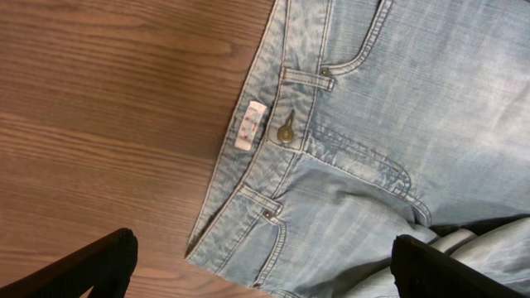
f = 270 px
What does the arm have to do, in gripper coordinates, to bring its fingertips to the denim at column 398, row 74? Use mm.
right 139 mm / up 20 mm / forward 215 mm
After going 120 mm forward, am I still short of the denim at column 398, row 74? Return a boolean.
true
